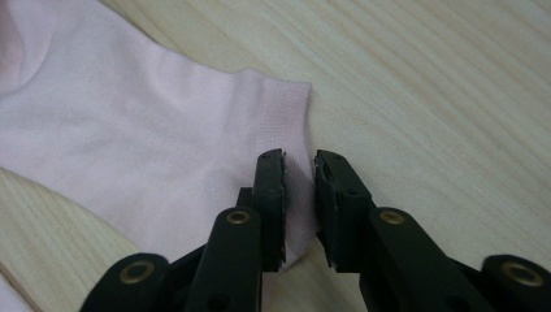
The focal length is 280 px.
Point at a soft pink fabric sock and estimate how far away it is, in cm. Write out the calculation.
Position in the image: (137, 129)
Edge pixels: (114, 226), (180, 56)
Size in the image = √((180 - 114)² + (226 - 56)²) = 182 px
Real size ≈ 7.8 cm
Depth = focal length × real size / size in the image = 280 × 7.8 / 182 = 12.0 cm
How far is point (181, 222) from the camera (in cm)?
9.1
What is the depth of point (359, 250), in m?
0.074
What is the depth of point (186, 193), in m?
0.093
